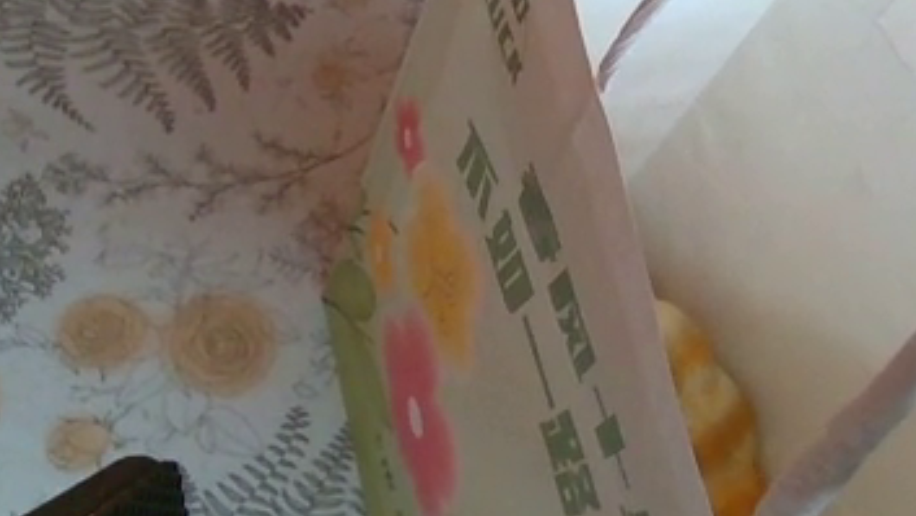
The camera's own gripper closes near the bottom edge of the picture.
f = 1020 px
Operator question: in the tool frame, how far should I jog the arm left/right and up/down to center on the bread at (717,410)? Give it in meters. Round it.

Right 0.03 m; down 0.14 m

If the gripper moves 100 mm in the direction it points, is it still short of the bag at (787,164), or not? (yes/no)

Yes

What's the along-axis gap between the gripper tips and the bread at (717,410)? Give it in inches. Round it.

7 in

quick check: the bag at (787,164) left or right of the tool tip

Right

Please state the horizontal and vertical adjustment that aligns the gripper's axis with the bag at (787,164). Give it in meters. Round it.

Right 0.05 m; down 0.07 m

